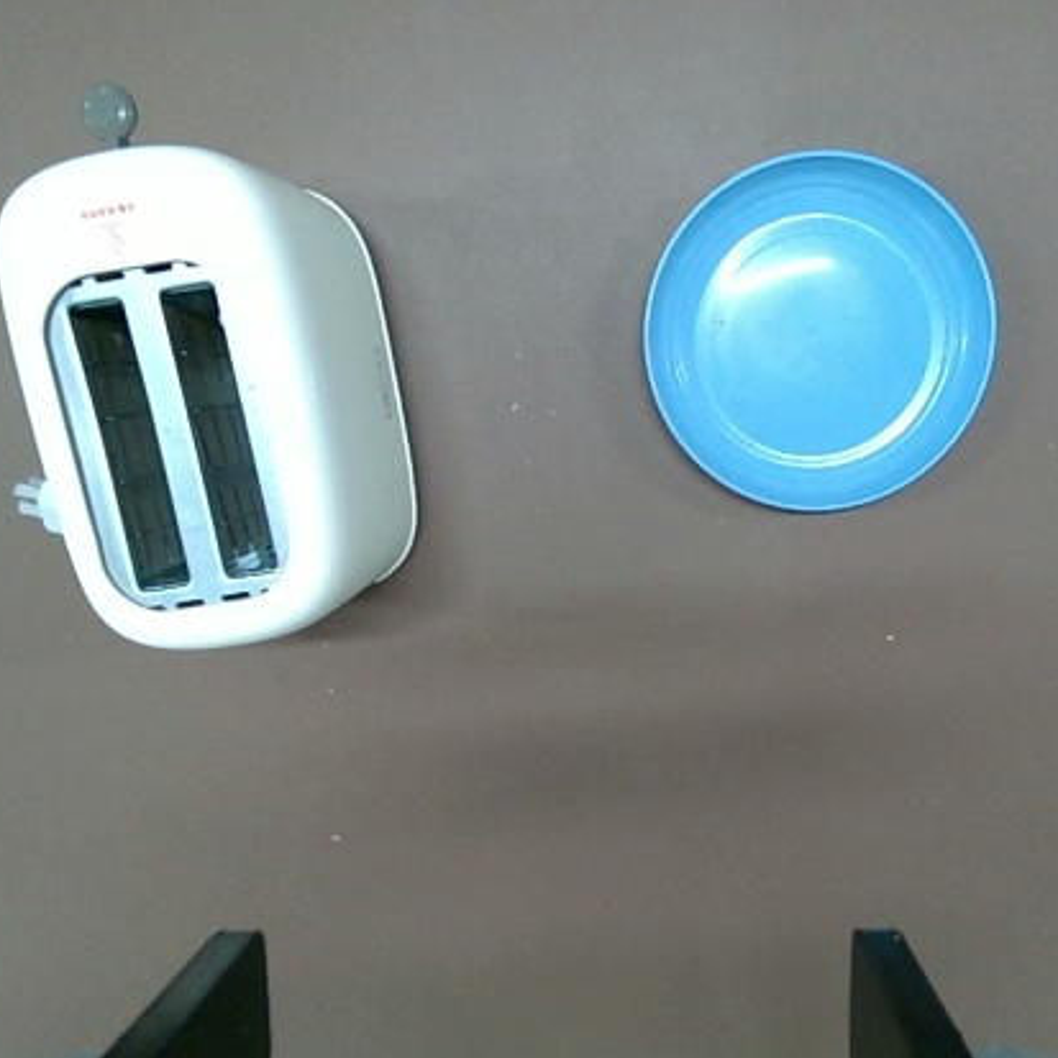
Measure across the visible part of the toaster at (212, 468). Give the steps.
Physical size ≈ 21.6 cm
Opposite edges: (166, 146), (237, 643)
Size in pixels = √((237 - 166)² + (643 - 146)²) = 502 px
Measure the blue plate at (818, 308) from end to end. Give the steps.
Physical size ≈ 19.6 cm
Opposite edges: (694, 458), (947, 204)
Size in pixels = √((947 - 694)² + (458 - 204)²) = 359 px
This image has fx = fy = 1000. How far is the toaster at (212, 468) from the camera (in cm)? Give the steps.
Distance from the camera = focal length × physical size / size in pixels = 1000 × 21.6 / 502 = 43.0 cm
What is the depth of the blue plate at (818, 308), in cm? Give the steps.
Distance from the camera = focal length × physical size / size in pixels = 1000 × 19.6 / 359 = 54.6 cm
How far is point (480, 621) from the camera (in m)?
0.616
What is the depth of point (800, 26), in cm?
54.4
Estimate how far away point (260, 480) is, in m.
0.474
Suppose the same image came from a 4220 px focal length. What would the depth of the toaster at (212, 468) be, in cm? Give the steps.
Distance from the camera = focal length × physical size / size in pixels = 4220 × 21.6 / 502 = 181.6 cm
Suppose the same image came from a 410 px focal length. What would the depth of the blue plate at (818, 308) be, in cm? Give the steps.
Distance from the camera = focal length × physical size / size in pixels = 410 × 19.6 / 359 = 22.4 cm
